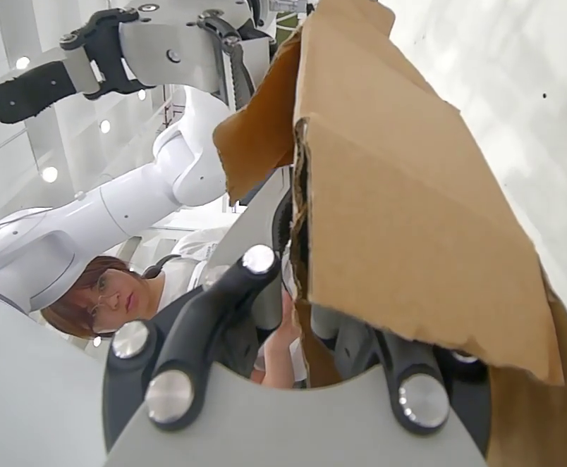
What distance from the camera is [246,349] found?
0.089 metres

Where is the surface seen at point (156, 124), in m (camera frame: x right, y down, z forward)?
(-2.610, -2.178, 6.654)

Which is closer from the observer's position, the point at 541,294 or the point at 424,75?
the point at 541,294

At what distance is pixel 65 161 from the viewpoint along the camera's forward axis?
15.658 feet

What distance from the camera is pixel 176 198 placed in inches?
19.42

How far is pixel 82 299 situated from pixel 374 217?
84.1cm

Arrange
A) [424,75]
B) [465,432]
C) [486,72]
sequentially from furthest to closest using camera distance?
[424,75] → [486,72] → [465,432]

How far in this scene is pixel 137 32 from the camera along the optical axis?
162mm

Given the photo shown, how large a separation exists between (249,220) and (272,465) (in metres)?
0.062

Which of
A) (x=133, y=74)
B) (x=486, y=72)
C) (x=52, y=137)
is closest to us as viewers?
(x=133, y=74)

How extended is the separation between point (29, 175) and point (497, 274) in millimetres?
5439

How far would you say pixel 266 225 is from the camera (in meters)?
0.101

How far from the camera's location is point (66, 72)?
6.38 inches

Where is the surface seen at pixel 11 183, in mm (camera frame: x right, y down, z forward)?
(-3304, -589, 4115)

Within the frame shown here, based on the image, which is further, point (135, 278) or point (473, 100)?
point (135, 278)

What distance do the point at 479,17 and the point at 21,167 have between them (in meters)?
5.277

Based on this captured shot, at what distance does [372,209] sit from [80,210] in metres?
0.513

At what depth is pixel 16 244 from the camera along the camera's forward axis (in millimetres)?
464

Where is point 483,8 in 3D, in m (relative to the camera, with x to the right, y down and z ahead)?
(0.164, -0.183, 0.228)

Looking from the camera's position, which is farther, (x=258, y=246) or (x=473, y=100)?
(x=473, y=100)

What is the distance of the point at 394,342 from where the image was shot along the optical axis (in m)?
0.070

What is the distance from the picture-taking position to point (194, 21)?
157 millimetres
